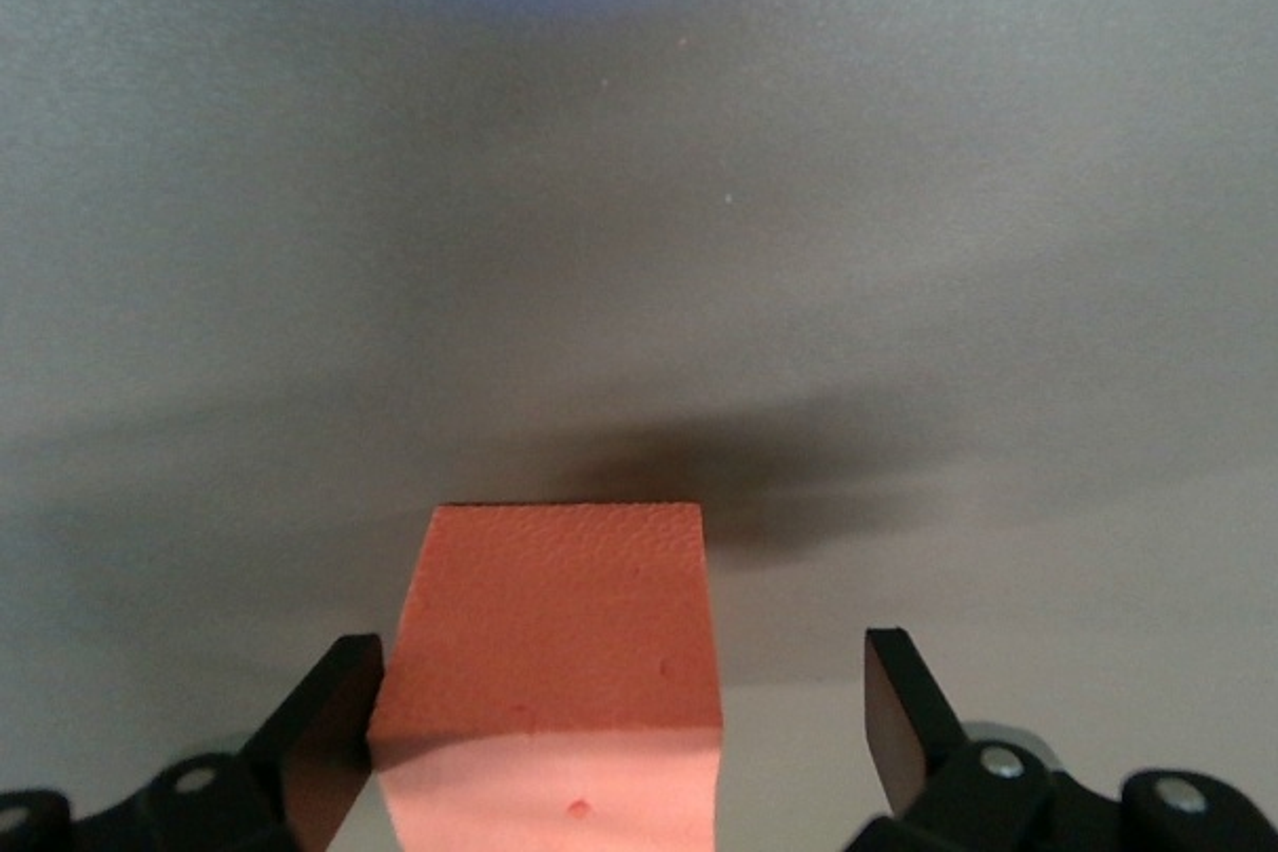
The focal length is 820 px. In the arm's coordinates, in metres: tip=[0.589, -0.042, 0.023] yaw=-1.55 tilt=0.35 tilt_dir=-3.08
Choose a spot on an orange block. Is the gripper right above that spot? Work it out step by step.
Orange block: at (545, 720)
Spot straight below the gripper: (626, 646)
Offset right in the picture ≈ -0.013 m
Offset up in the picture ≈ 0.013 m, after correcting for the viewing angle (in raw pixels, the point is below the landing spot)
Picture right, in the arm's axes = (cos(yaw), sin(yaw)) = (cos(-1.55), sin(-1.55)) = (0.021, -1.000)
Picture up, in the arm's axes = (-sin(yaw), cos(yaw)) = (1.000, 0.021)
Move = offset right × picture right + offset up × picture up = -0.013 × (0.021, -1.000) + 0.013 × (1.000, 0.021) = (0.013, 0.013) m
Goal = tip + move = (0.589, -0.042) + (0.013, 0.013) = (0.602, -0.029) m
Length of the move = √(0.013² + 0.013²) = 0.018 m
Lined up (within 0.02 m)? 0.018 < 0.02, so yes
